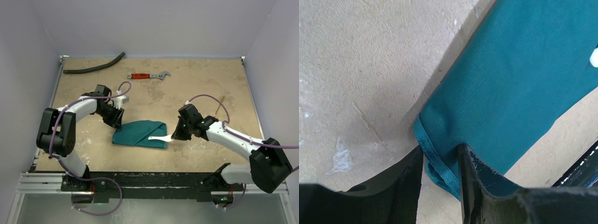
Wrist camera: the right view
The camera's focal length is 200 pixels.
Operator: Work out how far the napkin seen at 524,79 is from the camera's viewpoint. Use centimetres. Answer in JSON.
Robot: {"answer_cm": 16}
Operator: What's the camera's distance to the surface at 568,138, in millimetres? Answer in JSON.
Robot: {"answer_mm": 248}
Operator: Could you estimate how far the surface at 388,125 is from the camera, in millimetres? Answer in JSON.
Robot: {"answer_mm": 146}
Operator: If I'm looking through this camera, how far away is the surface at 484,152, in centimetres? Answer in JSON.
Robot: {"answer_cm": 17}
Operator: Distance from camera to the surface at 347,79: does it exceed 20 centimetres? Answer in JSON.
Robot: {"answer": false}
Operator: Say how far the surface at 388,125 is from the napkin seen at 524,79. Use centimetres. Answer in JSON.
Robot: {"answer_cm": 11}
